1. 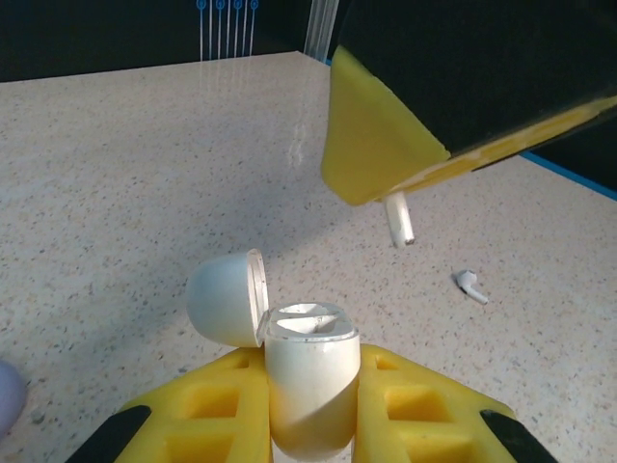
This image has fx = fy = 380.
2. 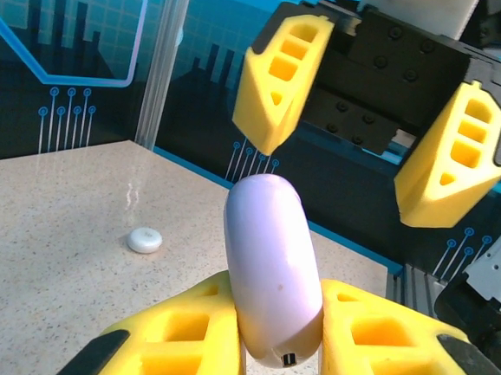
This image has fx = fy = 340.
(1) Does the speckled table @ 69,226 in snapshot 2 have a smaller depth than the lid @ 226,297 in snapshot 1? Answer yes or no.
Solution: No.
